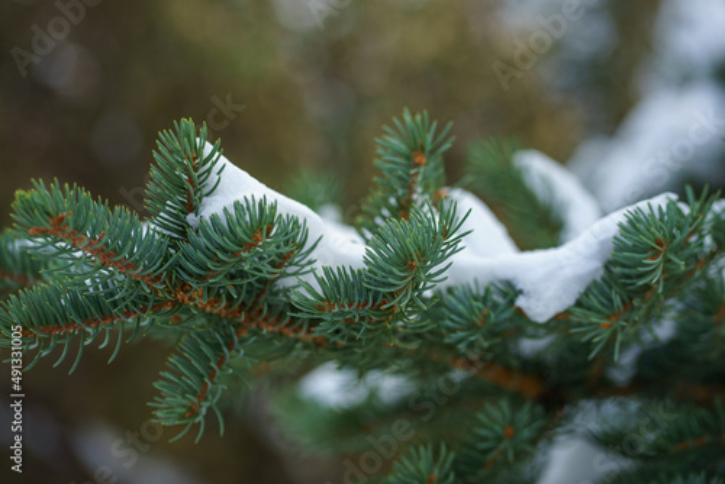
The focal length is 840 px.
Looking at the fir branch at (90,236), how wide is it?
It measures about 1.4 in.

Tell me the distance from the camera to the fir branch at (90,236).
The fir branch at (90,236) sits about 14.4 in away.

